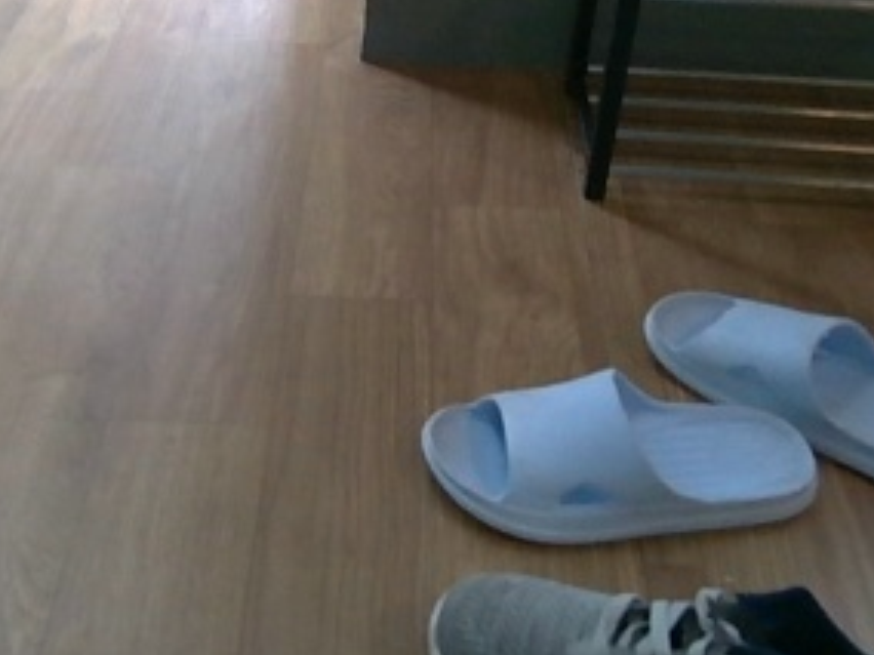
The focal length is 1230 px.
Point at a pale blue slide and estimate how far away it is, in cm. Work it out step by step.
Position in the image: (820, 373)
Edges: (791, 421), (843, 317)
Size in the image = √((843 - 791)² + (421 - 317)²) = 116 px
True size ≈ 7.6 cm
Depth = focal length × true size / size in the image = 1230 × 7.6 / 116 = 80.6 cm
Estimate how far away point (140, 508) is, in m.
0.74
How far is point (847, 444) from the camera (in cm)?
75.7
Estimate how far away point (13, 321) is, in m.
0.88
